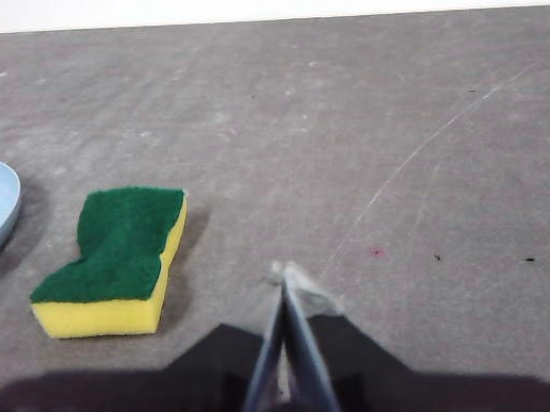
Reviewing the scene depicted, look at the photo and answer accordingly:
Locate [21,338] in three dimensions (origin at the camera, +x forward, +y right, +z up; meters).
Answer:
(0.284, -0.145, -0.076)

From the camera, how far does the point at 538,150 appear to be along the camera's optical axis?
0.381 metres

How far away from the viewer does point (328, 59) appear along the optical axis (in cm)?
59.2

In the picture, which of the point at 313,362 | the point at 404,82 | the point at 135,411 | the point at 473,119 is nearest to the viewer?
the point at 135,411

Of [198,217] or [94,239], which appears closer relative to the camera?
[94,239]

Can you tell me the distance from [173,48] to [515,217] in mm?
531

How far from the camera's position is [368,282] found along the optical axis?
0.289m

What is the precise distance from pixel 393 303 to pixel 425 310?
17 mm

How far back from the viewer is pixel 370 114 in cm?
46.0

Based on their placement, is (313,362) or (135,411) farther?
(313,362)

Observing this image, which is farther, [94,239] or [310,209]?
[310,209]

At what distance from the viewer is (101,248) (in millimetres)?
283

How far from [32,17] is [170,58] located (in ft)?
1.100

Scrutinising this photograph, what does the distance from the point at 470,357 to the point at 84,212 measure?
24.8cm

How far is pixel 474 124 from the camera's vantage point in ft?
1.392

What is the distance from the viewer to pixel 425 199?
0.347 m

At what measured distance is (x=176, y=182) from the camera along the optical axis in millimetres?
399

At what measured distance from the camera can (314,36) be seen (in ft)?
2.194

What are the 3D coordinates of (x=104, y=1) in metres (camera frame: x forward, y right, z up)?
(0.779, -0.277, 0.334)

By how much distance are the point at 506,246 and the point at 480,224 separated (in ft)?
0.081

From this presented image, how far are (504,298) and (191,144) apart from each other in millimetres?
295

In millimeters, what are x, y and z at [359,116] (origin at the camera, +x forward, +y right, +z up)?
(461, 82, 87)

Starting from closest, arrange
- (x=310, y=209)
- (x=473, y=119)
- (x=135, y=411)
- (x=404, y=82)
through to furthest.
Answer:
(x=135, y=411) → (x=310, y=209) → (x=473, y=119) → (x=404, y=82)
